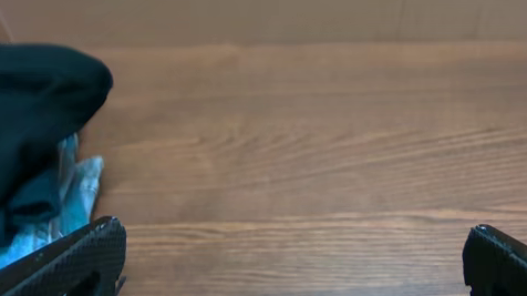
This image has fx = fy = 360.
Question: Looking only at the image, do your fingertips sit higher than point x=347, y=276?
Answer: yes

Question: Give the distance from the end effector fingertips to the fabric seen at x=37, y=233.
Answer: 0.237 metres

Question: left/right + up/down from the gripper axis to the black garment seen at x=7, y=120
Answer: 0.198 metres to the left and 0.041 metres down

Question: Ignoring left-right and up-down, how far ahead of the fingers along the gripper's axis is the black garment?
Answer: 0.144 metres

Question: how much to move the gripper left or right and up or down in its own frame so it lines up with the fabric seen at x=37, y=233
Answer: 0.178 metres to the left and 0.110 metres down

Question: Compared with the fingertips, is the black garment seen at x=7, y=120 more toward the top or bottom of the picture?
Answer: top

